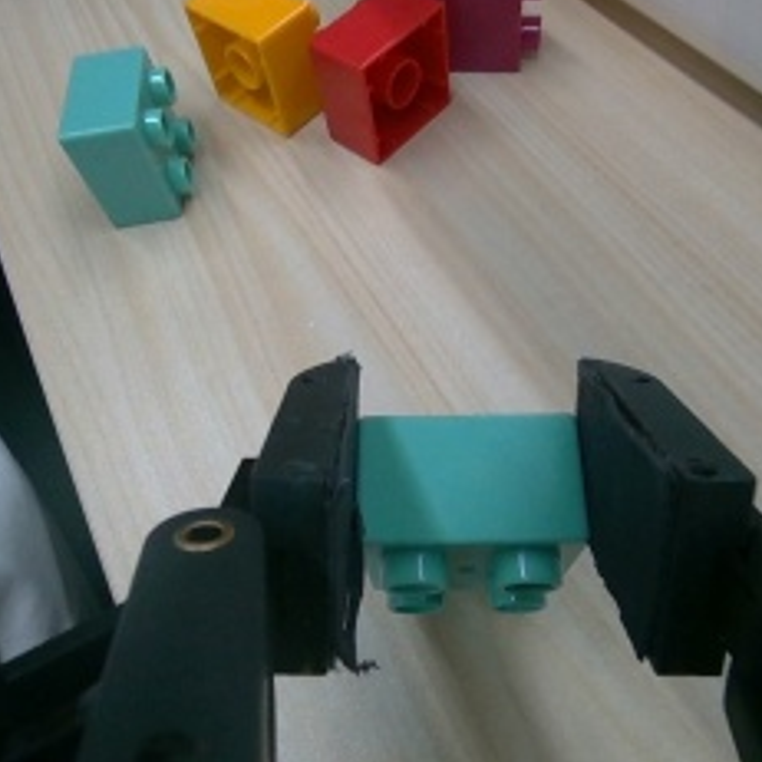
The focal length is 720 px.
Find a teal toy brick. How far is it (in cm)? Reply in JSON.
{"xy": [127, 140], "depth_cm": 17.0}
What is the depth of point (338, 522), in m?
0.075
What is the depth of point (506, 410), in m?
0.155
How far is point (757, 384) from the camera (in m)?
0.152
